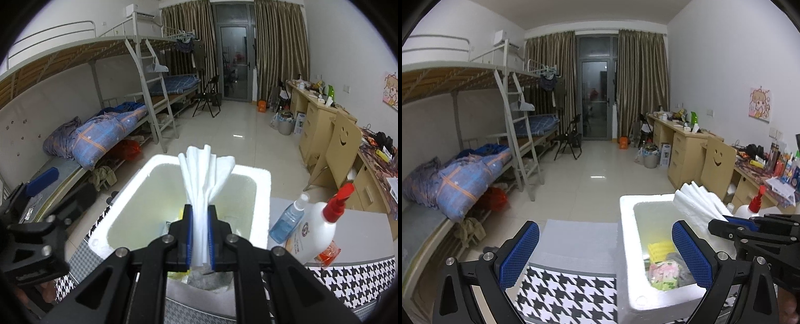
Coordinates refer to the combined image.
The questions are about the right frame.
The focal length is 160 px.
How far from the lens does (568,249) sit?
320 millimetres

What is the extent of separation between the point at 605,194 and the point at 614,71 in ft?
9.354

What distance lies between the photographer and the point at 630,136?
11.272 ft

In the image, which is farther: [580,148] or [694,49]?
[580,148]

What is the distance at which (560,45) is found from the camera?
2.878 metres

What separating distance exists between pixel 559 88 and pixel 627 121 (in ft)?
5.339

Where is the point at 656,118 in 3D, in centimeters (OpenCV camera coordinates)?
(96.1, -76.9, 261.6)

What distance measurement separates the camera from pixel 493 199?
1.319 meters

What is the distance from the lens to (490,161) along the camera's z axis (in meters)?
1.221

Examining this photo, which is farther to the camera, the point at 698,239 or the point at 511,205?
the point at 511,205

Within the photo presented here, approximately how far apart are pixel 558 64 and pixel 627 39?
1643 mm

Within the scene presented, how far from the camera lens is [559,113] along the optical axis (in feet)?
11.340

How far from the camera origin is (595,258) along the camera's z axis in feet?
0.979

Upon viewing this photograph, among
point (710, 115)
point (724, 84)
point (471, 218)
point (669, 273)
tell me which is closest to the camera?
point (669, 273)

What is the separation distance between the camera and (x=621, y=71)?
313.7 centimetres

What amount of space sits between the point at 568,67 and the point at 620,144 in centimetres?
208.7

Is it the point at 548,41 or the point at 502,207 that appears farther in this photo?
the point at 548,41

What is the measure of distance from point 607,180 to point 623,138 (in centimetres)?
139.8

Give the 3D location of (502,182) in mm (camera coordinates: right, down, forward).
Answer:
(-1309, 243, 1828)

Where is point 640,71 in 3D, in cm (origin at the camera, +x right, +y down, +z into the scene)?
(85.5, -204.1, 311.9)

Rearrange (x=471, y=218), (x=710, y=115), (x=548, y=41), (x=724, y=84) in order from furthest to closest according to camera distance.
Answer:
(x=548, y=41) → (x=710, y=115) → (x=724, y=84) → (x=471, y=218)

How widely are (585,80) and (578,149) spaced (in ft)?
5.461

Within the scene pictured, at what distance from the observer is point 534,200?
1.688 meters
